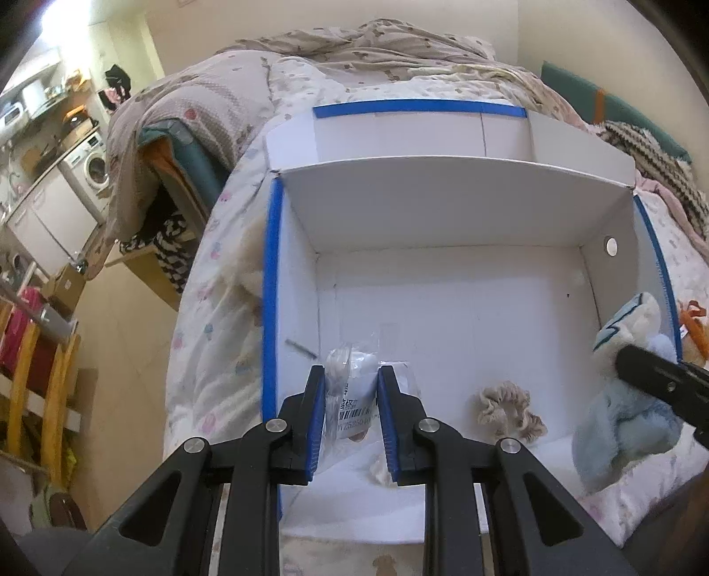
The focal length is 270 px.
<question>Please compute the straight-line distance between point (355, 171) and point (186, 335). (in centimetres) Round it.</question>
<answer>26 cm</answer>
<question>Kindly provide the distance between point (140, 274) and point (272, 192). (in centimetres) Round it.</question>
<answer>79 cm</answer>
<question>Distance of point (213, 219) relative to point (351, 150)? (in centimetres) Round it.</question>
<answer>23 cm</answer>
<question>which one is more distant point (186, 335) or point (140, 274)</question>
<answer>point (140, 274)</answer>
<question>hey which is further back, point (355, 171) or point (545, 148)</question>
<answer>point (545, 148)</answer>
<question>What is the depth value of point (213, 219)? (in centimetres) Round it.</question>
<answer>37 cm</answer>
